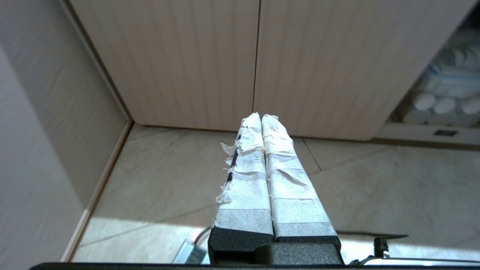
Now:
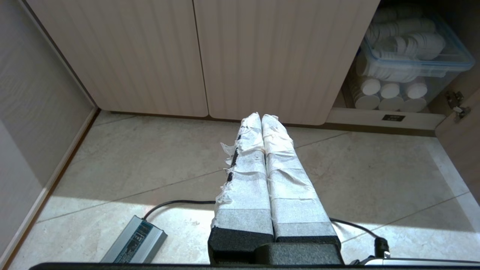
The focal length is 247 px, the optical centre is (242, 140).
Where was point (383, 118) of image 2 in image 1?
[434, 133]
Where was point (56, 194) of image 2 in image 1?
[96, 215]
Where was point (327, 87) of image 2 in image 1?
[384, 104]
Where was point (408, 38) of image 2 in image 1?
[466, 51]
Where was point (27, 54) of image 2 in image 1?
[73, 70]
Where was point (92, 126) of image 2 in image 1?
[127, 140]
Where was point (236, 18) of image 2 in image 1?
[302, 34]
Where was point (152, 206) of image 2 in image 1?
[199, 229]
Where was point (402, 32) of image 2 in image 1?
[457, 43]
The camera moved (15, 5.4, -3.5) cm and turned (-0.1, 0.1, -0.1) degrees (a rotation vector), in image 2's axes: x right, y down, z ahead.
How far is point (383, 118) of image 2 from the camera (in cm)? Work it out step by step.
Same point in image 1: (434, 133)
Lens distortion: small
Corrected for the turn = (434, 133) rotated by (0.1, -0.1, 0.1) degrees = (433, 133)
Parallax in x = 433 - 383 = 50 px
Pixels from centre = 433 - 242 = 191 px
Depth = (focal length * move right - pixels from centre * move ahead) / parallax = (247 * 15 - 191 * (-3.5)) / 50 = (3705 - (-668.5)) / 50 = 4373.5 / 50 = 87.5 cm
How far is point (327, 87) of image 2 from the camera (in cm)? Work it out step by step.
Same point in image 1: (384, 104)
Lens distortion: small
Corrected for the turn = (384, 104) rotated by (0.1, -0.1, 0.1) degrees = (384, 104)
Parallax in x = 384 - 327 = 57 px
Pixels from centre = 384 - 242 = 142 px
Depth = (focal length * move right - pixels from centre * move ahead) / parallax = (247 * 15 - 142 * (-3.5)) / 57 = (3705 - (-497)) / 57 = 4202 / 57 = 73.7 cm
